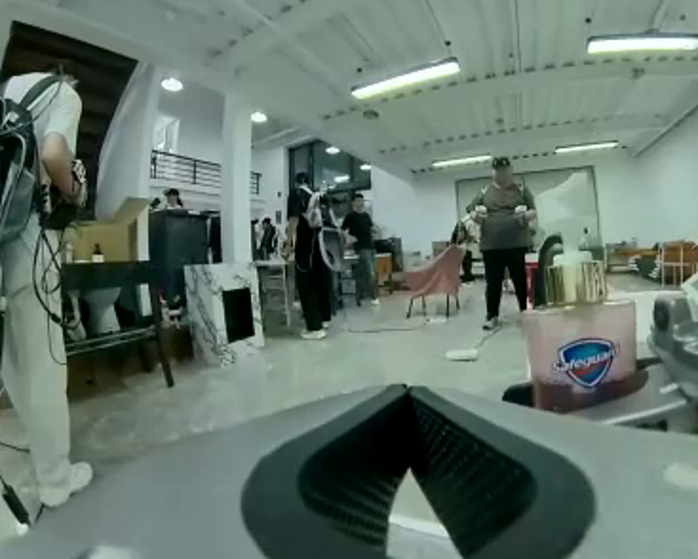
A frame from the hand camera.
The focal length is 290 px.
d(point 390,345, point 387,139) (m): 3.49
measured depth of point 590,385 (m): 0.12
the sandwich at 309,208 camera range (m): not visible
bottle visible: yes
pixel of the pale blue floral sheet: no pale blue floral sheet in this image
